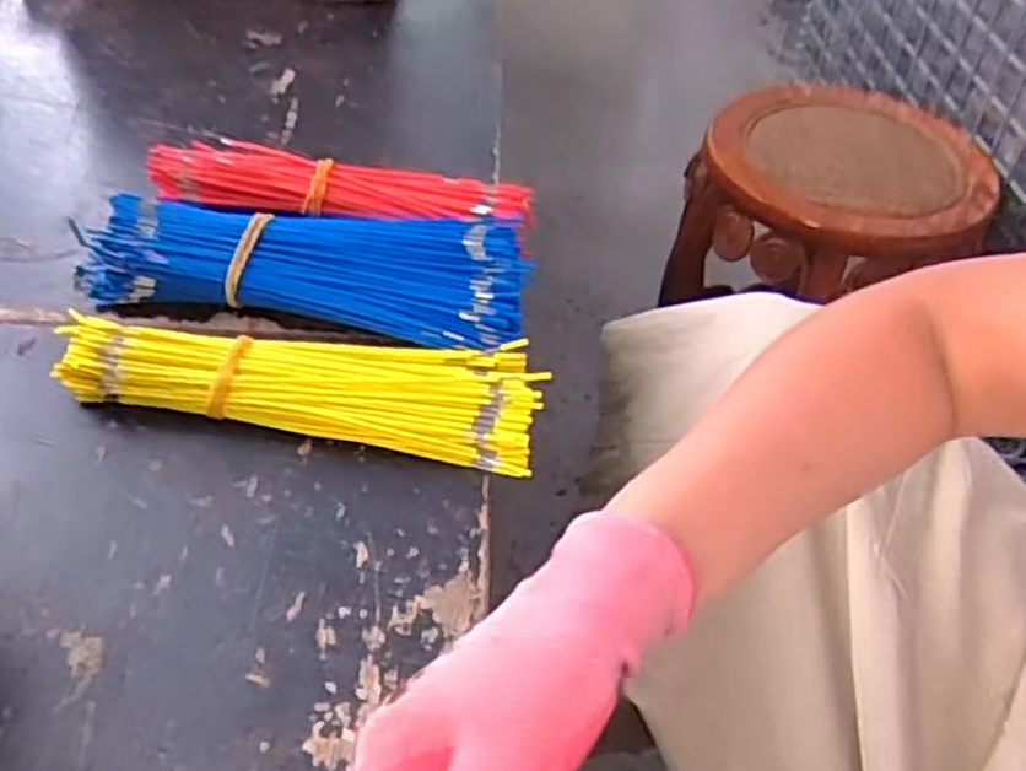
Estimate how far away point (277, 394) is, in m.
0.46
